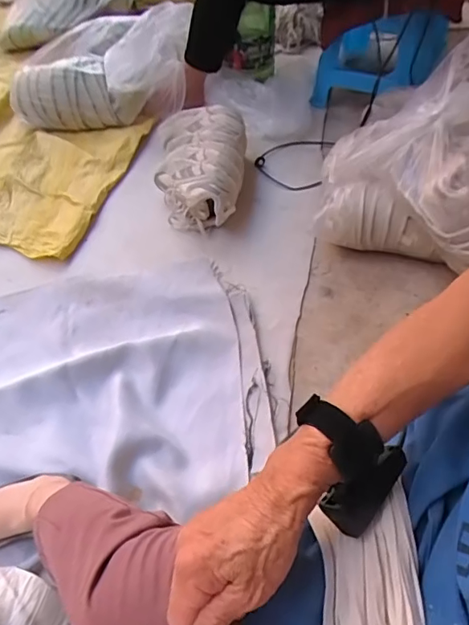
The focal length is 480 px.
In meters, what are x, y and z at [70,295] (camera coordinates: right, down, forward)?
(-0.342, -0.036, 1.005)

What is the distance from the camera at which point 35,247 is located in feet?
3.68

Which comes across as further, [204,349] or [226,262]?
[226,262]

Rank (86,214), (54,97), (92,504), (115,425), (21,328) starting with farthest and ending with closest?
1. (54,97)
2. (86,214)
3. (21,328)
4. (115,425)
5. (92,504)

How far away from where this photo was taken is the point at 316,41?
167.3 cm

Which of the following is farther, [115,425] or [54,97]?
[54,97]

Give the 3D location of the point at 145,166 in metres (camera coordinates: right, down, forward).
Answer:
(-0.224, -0.368, 1.219)

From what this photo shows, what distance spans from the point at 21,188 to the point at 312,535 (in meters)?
1.17

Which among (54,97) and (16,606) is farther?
(54,97)

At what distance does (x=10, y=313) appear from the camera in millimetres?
1006

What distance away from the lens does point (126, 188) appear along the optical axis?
1.20 m

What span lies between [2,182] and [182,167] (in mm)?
507

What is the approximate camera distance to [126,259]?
1.06m

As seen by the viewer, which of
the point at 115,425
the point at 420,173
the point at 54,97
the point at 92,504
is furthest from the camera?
the point at 54,97

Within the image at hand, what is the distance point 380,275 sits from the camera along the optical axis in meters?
1.03

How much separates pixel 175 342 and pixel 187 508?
30.5 cm

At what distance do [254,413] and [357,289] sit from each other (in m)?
0.37

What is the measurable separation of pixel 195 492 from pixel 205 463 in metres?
0.05

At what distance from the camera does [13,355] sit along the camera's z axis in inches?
37.94

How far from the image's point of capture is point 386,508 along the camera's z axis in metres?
0.36

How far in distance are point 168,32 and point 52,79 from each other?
0.35m

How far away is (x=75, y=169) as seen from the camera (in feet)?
4.19

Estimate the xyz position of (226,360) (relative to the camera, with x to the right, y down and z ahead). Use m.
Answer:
(-0.016, 0.088, 0.891)
